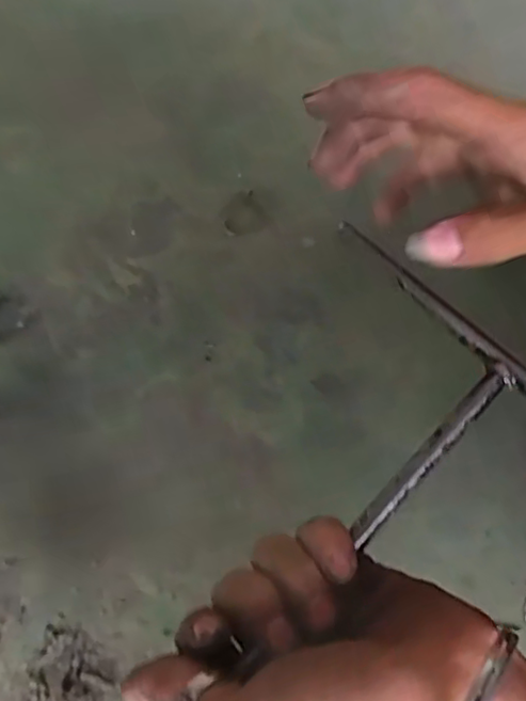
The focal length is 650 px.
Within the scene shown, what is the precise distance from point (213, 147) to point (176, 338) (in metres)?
0.225

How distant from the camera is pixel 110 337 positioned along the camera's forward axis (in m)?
0.649

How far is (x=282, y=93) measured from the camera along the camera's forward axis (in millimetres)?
772

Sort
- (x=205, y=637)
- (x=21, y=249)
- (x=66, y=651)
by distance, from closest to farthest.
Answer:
(x=205, y=637), (x=66, y=651), (x=21, y=249)

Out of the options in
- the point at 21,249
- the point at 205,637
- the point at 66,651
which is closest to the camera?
the point at 205,637

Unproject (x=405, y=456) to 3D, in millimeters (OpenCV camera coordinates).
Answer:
(130, 92, 559)

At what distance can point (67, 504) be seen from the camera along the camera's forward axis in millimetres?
587

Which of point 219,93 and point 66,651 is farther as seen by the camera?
point 219,93

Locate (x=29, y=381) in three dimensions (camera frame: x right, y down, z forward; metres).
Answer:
(-0.190, 0.027, 0.631)

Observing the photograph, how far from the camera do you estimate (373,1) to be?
84.9 cm

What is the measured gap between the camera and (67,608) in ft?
1.816

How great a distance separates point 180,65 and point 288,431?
1.429 ft

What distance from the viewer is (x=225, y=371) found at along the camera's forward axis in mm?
621

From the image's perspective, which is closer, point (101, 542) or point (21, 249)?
point (101, 542)

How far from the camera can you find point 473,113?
23.5cm

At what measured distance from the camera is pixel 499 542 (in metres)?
0.506

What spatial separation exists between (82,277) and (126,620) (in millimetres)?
336

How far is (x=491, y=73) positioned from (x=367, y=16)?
183mm

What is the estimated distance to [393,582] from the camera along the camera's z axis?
24.2 cm

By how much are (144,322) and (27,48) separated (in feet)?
1.490

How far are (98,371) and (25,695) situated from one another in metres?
0.256

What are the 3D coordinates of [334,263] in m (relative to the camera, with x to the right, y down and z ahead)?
(0.078, -0.087, 0.645)
